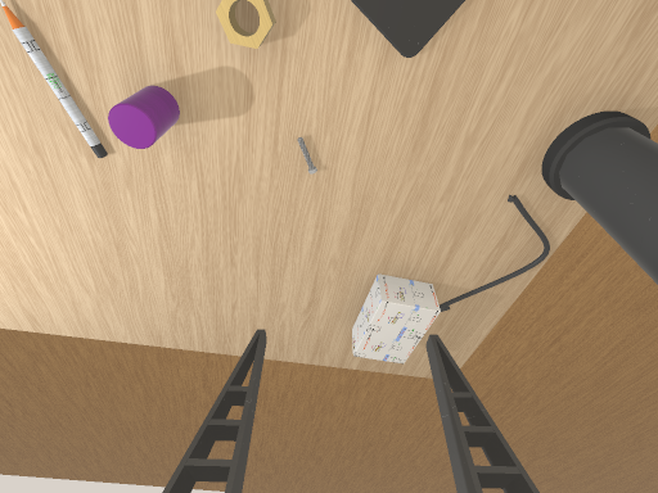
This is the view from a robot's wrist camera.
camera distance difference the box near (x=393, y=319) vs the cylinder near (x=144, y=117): 6.7 in.
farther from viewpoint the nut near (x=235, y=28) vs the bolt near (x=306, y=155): The bolt.
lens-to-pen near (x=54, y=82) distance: 12.1 in.
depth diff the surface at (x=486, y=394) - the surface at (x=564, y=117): 75.7 in.
